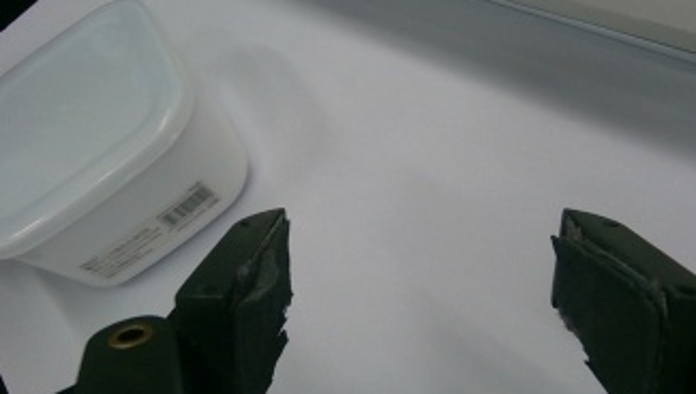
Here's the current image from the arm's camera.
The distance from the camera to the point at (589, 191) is 17.9 cm.
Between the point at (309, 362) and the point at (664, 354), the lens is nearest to the point at (664, 354).
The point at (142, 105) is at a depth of 20.4 cm.
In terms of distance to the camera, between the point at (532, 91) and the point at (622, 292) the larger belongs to the point at (532, 91).
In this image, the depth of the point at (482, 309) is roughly 17.3 cm.
